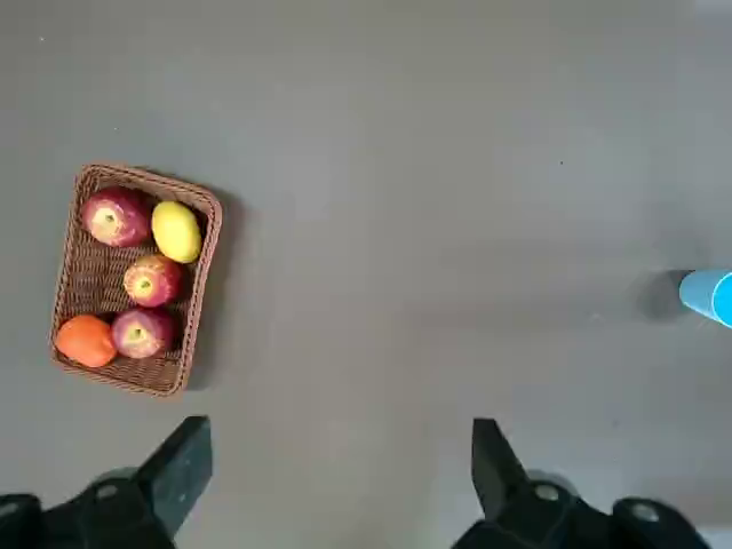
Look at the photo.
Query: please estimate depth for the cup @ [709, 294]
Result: 562 millimeters
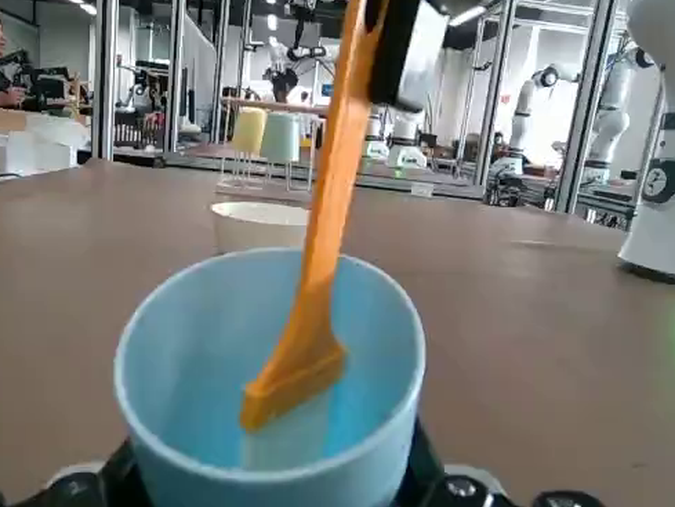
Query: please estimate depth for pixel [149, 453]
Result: 92 millimeters
